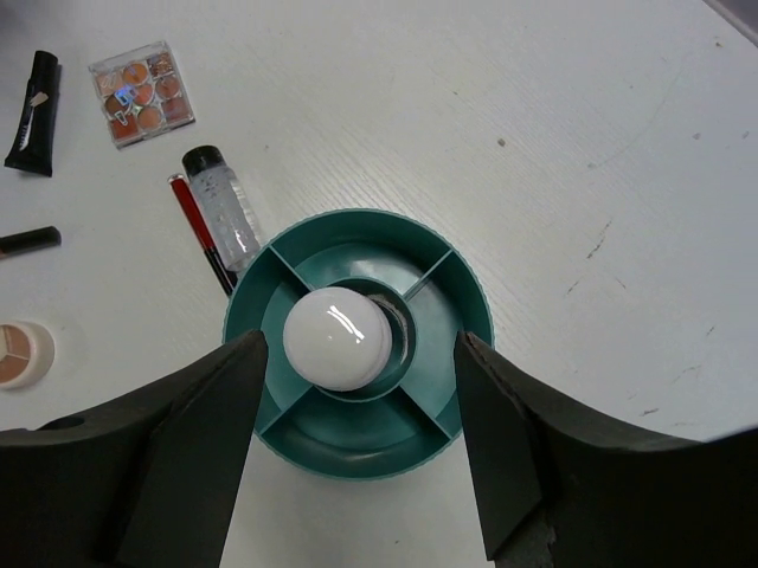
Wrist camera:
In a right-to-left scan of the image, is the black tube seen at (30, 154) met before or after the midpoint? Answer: after
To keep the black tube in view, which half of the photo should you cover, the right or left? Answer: right
